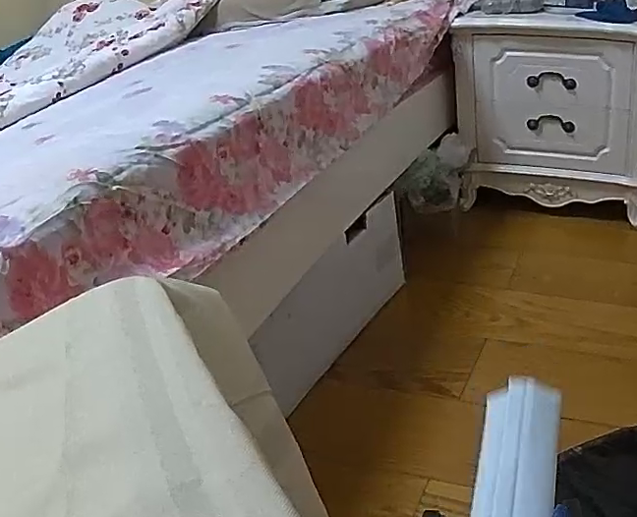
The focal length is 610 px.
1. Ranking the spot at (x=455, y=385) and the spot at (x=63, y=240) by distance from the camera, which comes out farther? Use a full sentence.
Comparing the spot at (x=63, y=240) and the spot at (x=455, y=385), the more distant object is the spot at (x=455, y=385).
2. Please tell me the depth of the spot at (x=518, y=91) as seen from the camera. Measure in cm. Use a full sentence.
The spot at (x=518, y=91) lies at roughly 143.0 cm from the camera.
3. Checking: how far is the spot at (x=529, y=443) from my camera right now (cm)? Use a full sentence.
Looking through the camera, the spot at (x=529, y=443) is about 11.7 cm away.
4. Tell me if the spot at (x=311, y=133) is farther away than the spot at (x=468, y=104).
No.
